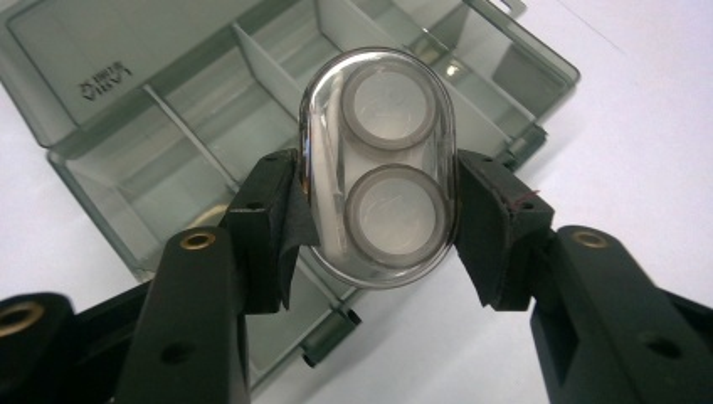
Operator: What's the as-the-crow-flies distance from the surface at (232, 287) to the surface at (130, 243)?
Robot: 5.8 inches
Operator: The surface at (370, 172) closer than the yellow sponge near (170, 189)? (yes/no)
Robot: This photo doesn't show any yellow sponge.
Operator: Could you estimate how far the box near (126, 160) is from the camera?
Robot: 7.5 inches
